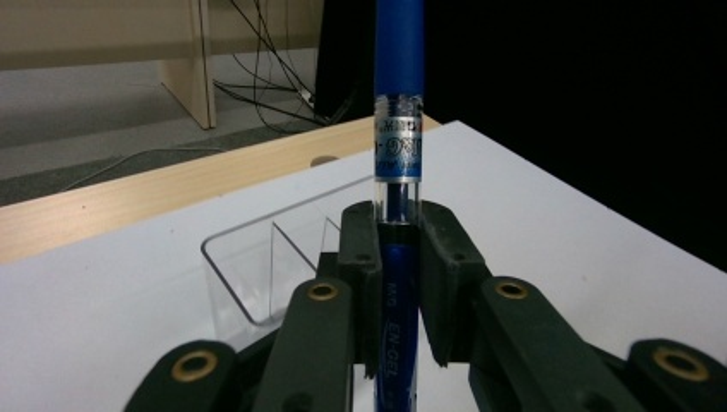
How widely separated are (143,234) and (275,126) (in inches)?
60.38

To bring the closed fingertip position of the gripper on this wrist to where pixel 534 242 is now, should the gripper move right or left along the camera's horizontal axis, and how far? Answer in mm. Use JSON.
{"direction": "right", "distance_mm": 172}

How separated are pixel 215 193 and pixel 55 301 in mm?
175

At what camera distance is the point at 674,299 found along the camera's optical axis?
364mm

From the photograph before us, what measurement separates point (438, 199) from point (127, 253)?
0.305 meters

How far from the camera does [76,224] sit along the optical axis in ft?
1.100

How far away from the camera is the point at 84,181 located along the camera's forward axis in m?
1.284

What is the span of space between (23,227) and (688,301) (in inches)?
24.61

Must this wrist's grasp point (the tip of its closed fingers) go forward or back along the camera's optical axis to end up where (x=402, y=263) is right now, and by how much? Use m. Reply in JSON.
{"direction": "back", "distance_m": 0.019}

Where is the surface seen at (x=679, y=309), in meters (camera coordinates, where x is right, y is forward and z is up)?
(0.305, 0.356, -0.100)

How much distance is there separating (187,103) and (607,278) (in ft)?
5.895

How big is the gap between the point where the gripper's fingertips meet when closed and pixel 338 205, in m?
0.135

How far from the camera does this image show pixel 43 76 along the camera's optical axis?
176.6cm

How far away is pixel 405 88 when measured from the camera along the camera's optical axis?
9.0cm

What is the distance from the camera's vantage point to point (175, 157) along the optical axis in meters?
1.471

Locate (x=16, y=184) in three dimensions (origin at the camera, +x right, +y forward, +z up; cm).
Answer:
(-114.0, 121.3, 7.1)

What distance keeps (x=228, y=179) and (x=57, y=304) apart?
0.203 meters

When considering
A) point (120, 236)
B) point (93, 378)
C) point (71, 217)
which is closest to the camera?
point (93, 378)

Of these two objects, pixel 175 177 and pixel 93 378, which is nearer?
pixel 93 378

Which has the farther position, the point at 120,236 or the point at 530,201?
the point at 530,201

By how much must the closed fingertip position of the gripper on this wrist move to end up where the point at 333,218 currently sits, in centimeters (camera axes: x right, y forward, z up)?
(-2.9, 13.3, -0.1)

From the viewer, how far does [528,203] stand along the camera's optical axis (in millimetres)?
451

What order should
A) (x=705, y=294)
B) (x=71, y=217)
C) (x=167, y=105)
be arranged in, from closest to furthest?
1. (x=71, y=217)
2. (x=705, y=294)
3. (x=167, y=105)

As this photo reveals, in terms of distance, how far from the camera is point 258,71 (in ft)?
6.917

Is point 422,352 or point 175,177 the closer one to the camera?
point 422,352

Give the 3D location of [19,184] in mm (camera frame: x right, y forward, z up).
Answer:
(-1132, 1216, 72)

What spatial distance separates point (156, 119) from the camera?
166.1 centimetres
